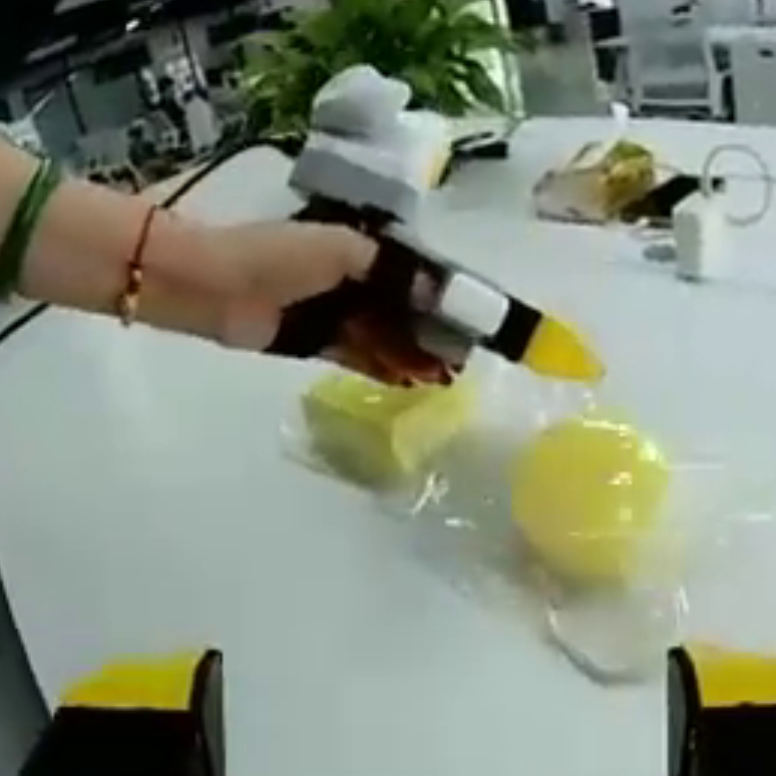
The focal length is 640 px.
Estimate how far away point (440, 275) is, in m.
0.298
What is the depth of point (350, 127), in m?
0.290
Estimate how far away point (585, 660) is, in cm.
24.9
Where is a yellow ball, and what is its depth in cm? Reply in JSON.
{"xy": [588, 494], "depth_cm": 28.0}
